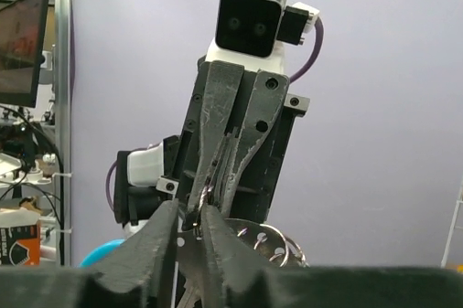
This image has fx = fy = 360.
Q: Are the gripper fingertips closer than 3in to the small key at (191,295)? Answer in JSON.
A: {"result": true}
